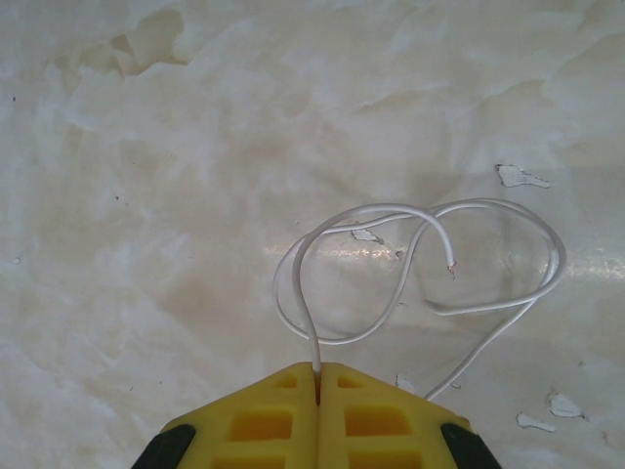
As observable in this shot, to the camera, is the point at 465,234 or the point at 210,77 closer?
the point at 465,234

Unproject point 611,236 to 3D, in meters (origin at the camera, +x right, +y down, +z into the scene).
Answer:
(0.089, -0.001, 0.112)

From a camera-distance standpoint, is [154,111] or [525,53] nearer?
[525,53]

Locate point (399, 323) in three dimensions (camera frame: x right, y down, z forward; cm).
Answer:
(3.0, 2.9, 13.2)

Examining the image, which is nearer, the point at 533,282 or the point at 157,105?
the point at 533,282

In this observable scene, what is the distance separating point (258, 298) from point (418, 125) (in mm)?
86

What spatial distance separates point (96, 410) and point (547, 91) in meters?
0.22

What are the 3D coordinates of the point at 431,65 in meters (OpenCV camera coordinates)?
(0.040, -0.059, 0.130)

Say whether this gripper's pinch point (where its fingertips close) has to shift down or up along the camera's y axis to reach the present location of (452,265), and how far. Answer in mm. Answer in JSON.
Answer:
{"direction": "up", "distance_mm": 27}

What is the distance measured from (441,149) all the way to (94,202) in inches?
6.06

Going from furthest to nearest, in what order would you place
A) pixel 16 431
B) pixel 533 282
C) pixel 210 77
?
pixel 16 431
pixel 210 77
pixel 533 282

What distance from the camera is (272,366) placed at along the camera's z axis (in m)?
0.15

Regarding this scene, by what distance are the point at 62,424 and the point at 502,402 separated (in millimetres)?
193

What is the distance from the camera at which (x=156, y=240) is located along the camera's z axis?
16.6 cm

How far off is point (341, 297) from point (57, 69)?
0.587 feet

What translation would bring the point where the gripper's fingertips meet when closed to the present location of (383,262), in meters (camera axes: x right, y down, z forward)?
(0.024, -0.027, 0.041)

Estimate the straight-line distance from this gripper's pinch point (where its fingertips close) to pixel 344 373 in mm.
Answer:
13

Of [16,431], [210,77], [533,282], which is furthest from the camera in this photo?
[16,431]

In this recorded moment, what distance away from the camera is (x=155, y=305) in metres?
0.17

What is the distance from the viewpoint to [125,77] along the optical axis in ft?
0.57

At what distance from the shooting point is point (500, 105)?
123 mm

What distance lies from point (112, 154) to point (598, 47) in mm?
189

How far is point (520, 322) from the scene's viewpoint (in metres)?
0.12

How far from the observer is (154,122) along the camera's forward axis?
0.17m

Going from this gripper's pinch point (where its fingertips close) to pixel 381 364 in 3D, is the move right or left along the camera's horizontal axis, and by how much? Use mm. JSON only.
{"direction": "right", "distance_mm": 23}

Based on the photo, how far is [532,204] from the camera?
119 millimetres

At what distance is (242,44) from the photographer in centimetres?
15.4
